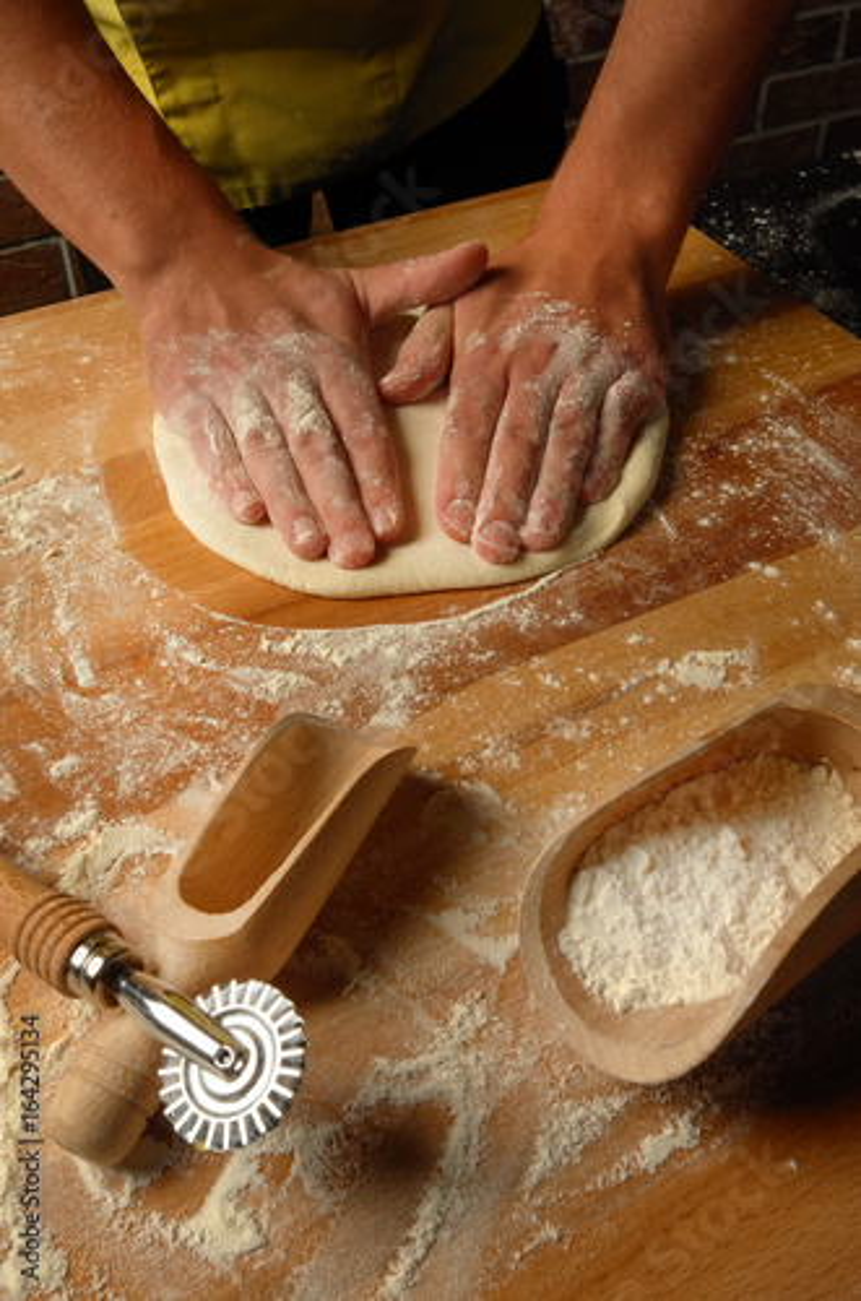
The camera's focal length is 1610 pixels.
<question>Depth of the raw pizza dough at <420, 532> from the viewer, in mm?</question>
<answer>Measured from the camera, the raw pizza dough at <420, 532> is 782 mm away.</answer>
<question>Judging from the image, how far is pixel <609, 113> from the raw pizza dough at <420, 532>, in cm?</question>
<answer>As the crow flies, pixel <609, 113> to the raw pizza dough at <420, 532> is 25.8 cm.</answer>
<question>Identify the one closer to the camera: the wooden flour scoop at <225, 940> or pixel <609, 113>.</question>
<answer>In the depth comparison of the wooden flour scoop at <225, 940> and pixel <609, 113>, the closer one is the wooden flour scoop at <225, 940>.</answer>
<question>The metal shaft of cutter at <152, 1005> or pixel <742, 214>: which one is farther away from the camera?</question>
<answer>Between the metal shaft of cutter at <152, 1005> and pixel <742, 214>, the one lying at greater depth is pixel <742, 214>.</answer>
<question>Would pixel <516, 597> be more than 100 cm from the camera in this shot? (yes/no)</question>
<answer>No</answer>
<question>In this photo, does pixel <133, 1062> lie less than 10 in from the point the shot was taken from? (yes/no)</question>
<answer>No</answer>
